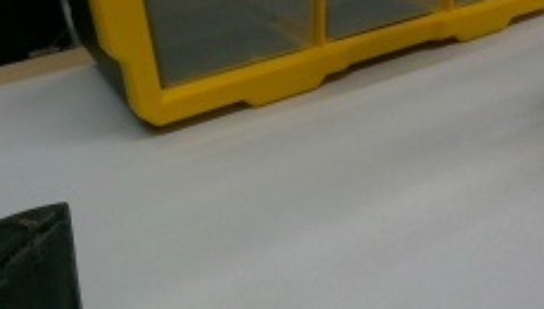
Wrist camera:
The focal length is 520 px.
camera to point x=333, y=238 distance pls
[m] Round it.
The camera is 0.24 m from point x=333, y=238.
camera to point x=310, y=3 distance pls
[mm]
Maybe 347 mm.
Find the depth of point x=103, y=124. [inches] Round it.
Approximately 14 in.
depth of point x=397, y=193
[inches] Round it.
Estimated at 11 in.
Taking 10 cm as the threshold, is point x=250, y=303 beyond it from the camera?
Yep.
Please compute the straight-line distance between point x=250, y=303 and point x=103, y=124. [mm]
About 185 mm apart.
